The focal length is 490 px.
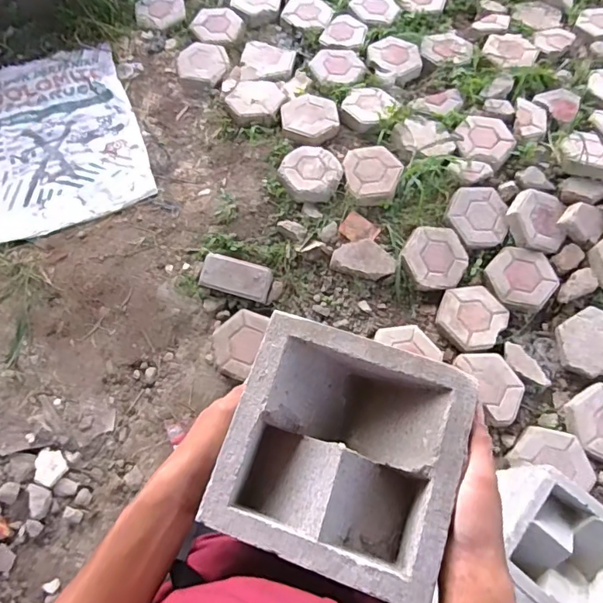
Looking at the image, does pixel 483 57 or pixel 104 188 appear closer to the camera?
pixel 104 188

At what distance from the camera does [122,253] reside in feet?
5.04

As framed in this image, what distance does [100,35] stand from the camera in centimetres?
195.1

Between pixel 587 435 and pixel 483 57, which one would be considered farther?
pixel 483 57

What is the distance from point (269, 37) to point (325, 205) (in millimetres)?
845

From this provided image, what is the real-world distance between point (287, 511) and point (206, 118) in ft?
5.33

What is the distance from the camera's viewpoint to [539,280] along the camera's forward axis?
1526mm

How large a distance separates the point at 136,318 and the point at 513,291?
45.52 inches

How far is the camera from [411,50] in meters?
1.88

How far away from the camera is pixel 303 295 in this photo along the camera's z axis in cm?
152.7

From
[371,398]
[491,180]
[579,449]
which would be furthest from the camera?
[491,180]

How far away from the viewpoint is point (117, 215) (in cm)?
160.2

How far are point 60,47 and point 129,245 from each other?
42.15 inches

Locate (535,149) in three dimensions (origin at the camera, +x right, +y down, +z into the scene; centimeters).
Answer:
(79.5, -52.0, 166.1)

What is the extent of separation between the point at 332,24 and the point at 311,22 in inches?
3.24

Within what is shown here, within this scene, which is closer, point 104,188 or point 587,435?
point 587,435

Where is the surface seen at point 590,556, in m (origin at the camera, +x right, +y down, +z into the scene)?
(0.502, 0.442, 0.890)

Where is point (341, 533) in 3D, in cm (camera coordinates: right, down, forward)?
(3.4, 19.8, 43.2)

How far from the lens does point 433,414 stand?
45.0cm

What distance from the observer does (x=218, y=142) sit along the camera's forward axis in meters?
1.73

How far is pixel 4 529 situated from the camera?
131.5cm

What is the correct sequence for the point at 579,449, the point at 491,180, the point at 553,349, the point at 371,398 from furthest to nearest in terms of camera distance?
the point at 491,180, the point at 553,349, the point at 579,449, the point at 371,398

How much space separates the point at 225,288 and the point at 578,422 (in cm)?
106.8
